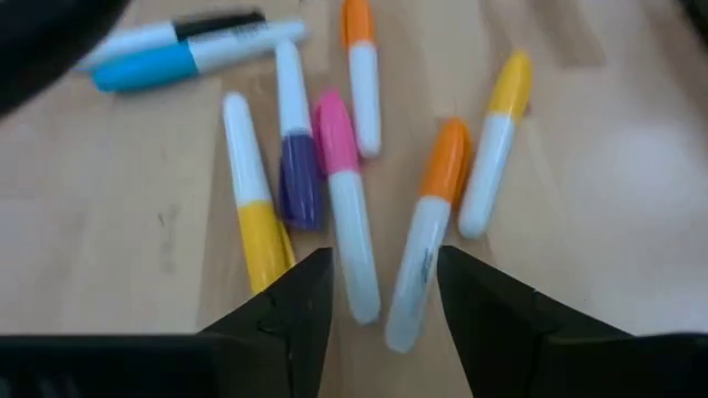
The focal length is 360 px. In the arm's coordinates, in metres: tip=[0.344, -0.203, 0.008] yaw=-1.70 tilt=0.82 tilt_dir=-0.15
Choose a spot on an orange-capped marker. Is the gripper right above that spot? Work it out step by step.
Orange-capped marker: at (426, 239)
Where the gripper would land: (385, 277)
Error right in the image ≈ 0.014 m
Error up in the image ≈ 0.011 m
Image right, in the arm's axes = (cos(yaw), sin(yaw)) = (cos(-1.70), sin(-1.70)) = (-0.129, -0.992)
Image up, in the arm's axes = (-sin(yaw), cos(yaw)) = (0.992, -0.129)
Move = error right × image right + error up × image up = 0.014 × (-0.129, -0.992) + 0.011 × (0.992, -0.129) = (0.009, -0.015) m
New position = tip + move = (0.344, -0.203) + (0.009, -0.015) = (0.353, -0.218) m
Length of the move = √(0.009² + (-0.015)²) = 0.017 m
Lined up (within 0.02 m)? 0.017 < 0.02, so yes
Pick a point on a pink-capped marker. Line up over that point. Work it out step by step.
Pink-capped marker: at (344, 210)
Where the gripper would land: (385, 277)
Error right in the image ≈ -0.014 m
Error up in the image ≈ 0.020 m
Image right, in the arm's axes = (cos(yaw), sin(yaw)) = (cos(-1.70), sin(-1.70)) = (-0.129, -0.992)
Image up, in the arm's axes = (-sin(yaw), cos(yaw)) = (0.992, -0.129)
Move = error right × image right + error up × image up = -0.014 × (-0.129, -0.992) + 0.020 × (0.992, -0.129) = (0.022, 0.011) m
New position = tip + move = (0.344, -0.203) + (0.022, 0.011) = (0.366, -0.192) m
Length of the move = √(0.022² + 0.011²) = 0.025 m
Already lined up (within 0.02 m)? 0.025 ≥ 0.02, so no
